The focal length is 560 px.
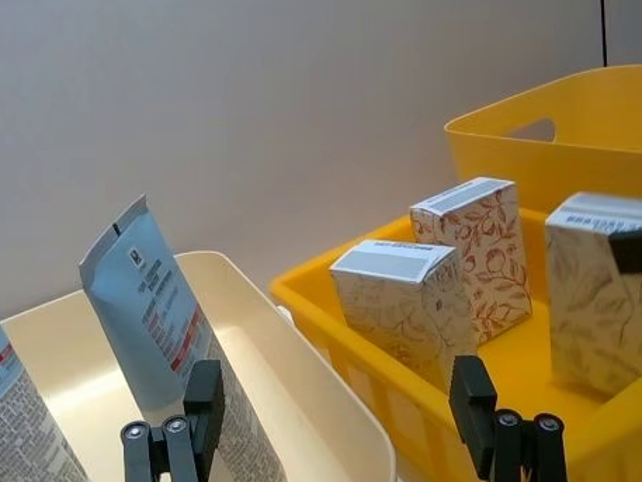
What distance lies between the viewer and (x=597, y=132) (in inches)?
21.42

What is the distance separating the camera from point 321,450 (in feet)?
1.03

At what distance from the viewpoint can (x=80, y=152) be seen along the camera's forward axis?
0.42 meters

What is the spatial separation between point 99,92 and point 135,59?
0.04 metres

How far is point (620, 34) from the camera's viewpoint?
572 millimetres

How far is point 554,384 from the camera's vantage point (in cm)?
31.7

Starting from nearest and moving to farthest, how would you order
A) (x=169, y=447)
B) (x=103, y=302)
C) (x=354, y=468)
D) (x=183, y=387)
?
1. (x=169, y=447)
2. (x=103, y=302)
3. (x=183, y=387)
4. (x=354, y=468)

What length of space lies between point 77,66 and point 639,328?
39.3cm

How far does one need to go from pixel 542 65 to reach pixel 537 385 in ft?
1.16

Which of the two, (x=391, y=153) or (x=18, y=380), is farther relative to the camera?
(x=391, y=153)

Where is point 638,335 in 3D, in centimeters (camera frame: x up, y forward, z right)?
(-4.4, 25.5, 14.8)

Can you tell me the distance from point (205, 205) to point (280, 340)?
0.560 feet

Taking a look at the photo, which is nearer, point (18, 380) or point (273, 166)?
point (18, 380)

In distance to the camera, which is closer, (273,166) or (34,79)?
(34,79)

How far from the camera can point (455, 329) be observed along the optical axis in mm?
289

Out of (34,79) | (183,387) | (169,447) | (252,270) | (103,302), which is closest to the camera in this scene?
(169,447)

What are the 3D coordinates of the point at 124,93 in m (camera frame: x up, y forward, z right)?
(0.110, 0.419, -0.148)

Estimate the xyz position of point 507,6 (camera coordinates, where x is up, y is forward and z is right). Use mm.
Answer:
(215, 518, 171)

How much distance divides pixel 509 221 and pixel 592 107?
0.858 ft

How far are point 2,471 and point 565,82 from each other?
53.4cm

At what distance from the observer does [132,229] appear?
0.22m

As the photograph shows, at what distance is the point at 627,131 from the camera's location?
0.53 m

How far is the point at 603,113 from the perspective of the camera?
0.54m
